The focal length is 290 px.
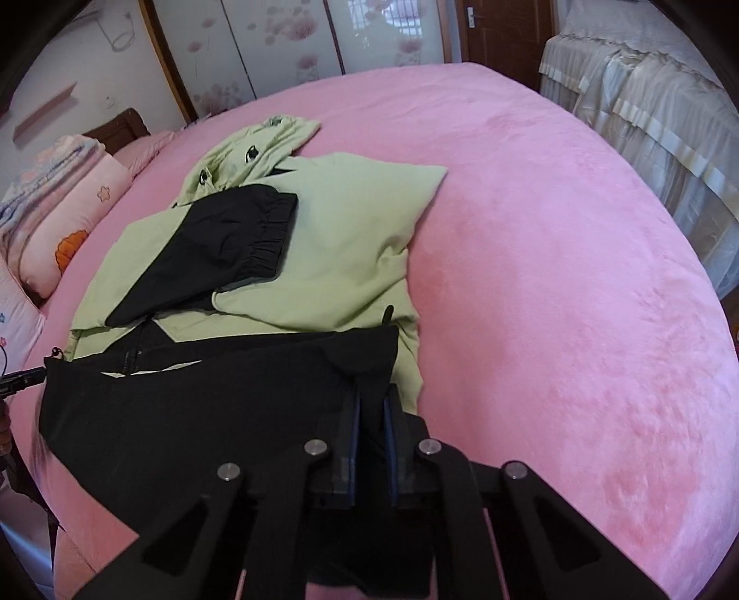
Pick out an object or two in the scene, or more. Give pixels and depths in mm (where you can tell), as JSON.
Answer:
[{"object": "hem", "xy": [208, 406], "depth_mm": 156}, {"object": "pale lace cover", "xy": [647, 115]}]

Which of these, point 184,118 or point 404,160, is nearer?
point 404,160

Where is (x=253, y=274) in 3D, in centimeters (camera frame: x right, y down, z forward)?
(-10.3, -3.8, 23.4)

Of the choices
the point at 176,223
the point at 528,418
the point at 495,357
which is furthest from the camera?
the point at 176,223

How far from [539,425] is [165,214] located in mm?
506

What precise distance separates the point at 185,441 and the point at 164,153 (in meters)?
1.466

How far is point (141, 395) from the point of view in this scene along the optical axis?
0.559 feet

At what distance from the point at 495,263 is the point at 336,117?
0.506 metres

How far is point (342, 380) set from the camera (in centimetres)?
14.4

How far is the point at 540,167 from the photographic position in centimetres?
26.3

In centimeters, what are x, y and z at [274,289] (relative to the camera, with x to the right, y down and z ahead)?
(-7.9, -2.3, 22.2)

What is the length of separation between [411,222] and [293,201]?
135 mm

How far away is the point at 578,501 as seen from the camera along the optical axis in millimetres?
102

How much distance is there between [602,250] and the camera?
0.182m

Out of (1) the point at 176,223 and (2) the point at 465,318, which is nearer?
(2) the point at 465,318

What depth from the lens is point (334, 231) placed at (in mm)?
240

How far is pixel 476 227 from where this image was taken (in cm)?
21.8

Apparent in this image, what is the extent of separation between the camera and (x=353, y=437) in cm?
8.7
